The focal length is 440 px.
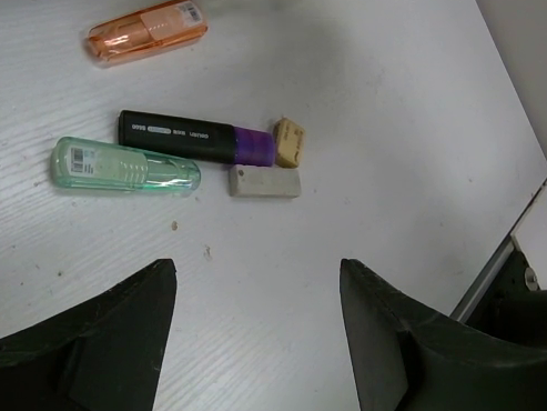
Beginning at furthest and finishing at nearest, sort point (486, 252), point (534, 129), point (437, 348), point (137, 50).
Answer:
point (534, 129)
point (486, 252)
point (137, 50)
point (437, 348)

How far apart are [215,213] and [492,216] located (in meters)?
0.369

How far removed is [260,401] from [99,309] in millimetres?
209

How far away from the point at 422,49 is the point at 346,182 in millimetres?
227

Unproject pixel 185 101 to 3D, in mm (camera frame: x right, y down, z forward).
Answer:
(-59, -70, 293)

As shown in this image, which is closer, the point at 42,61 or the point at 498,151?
the point at 42,61

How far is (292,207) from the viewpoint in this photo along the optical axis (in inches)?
12.92

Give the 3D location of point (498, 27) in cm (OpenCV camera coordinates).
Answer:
(31.9, -25.2, 62.0)

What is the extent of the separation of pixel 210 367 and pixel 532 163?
556 millimetres

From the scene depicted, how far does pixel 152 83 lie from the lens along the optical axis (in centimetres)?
28.2

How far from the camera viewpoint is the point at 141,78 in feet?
0.911

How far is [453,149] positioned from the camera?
0.489m

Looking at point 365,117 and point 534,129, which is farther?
point 534,129

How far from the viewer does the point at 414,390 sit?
0.069 m

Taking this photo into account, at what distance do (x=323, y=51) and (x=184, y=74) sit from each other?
148 millimetres

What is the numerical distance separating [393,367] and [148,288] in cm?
6.8

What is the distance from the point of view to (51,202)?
22.9 centimetres

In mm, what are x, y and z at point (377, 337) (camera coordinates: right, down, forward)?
(23, 28, 93)

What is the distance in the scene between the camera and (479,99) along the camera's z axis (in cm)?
55.6

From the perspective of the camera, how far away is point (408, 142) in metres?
0.439

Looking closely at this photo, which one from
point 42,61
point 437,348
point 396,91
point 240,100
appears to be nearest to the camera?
point 437,348

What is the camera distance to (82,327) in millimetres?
87

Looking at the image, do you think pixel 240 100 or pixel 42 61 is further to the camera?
pixel 240 100
